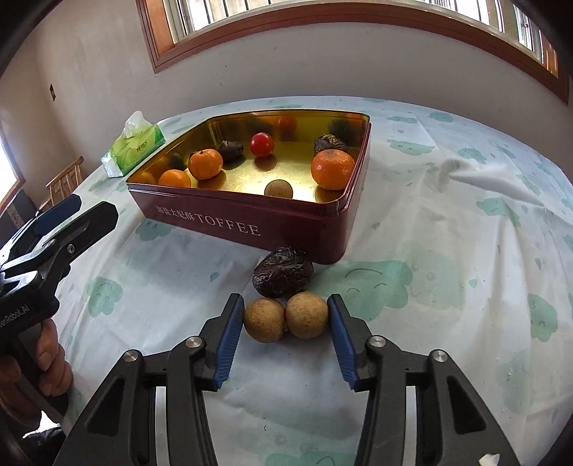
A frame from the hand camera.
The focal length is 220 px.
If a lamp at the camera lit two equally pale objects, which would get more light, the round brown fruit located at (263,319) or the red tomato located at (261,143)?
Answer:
the round brown fruit
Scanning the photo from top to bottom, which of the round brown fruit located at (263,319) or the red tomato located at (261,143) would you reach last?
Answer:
the round brown fruit
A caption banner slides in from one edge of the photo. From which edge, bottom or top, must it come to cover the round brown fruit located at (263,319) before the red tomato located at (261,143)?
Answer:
bottom
